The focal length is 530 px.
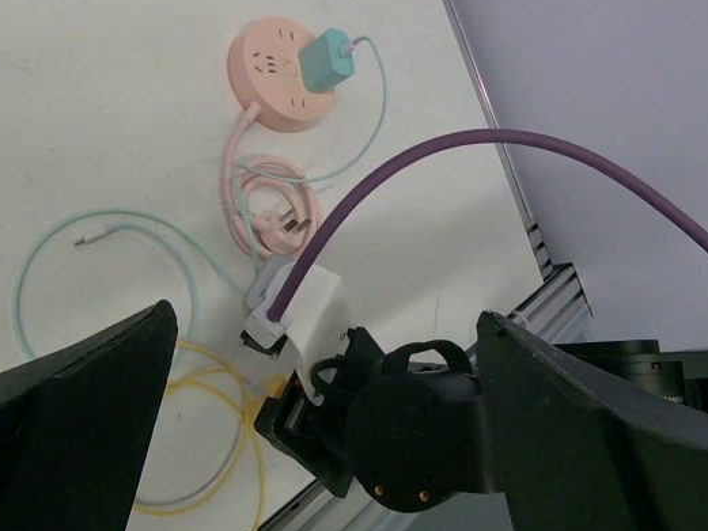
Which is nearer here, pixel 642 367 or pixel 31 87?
pixel 642 367

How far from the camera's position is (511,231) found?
2.402 feet

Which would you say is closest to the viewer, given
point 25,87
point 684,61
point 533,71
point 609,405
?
point 609,405

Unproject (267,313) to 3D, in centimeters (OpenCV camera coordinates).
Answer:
(-4.6, 2.5, 27.9)

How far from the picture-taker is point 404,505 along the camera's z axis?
21.9cm

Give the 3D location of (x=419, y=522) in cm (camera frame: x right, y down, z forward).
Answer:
(6.5, 25.5, 53.0)

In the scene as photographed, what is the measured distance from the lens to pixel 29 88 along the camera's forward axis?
14.13 inches

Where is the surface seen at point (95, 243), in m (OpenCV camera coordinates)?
(-0.183, -0.015, 0.373)

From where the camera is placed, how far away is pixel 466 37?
2.528 feet

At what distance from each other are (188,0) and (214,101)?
0.091 metres

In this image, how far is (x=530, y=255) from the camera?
75.3 cm

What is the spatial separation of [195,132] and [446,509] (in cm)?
44.9

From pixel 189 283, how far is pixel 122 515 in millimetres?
310

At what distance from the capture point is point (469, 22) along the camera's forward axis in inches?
30.85

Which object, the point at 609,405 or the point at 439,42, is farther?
the point at 439,42

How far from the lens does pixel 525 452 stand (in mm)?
110

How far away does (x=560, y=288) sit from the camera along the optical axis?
0.791m

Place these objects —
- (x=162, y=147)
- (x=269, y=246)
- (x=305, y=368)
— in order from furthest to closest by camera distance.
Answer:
(x=269, y=246), (x=162, y=147), (x=305, y=368)

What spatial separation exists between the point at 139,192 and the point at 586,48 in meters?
0.596

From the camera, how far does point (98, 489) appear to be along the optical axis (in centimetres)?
10.4

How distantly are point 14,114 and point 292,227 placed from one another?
0.709 ft

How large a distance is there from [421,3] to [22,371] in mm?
703

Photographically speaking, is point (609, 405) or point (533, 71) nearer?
point (609, 405)
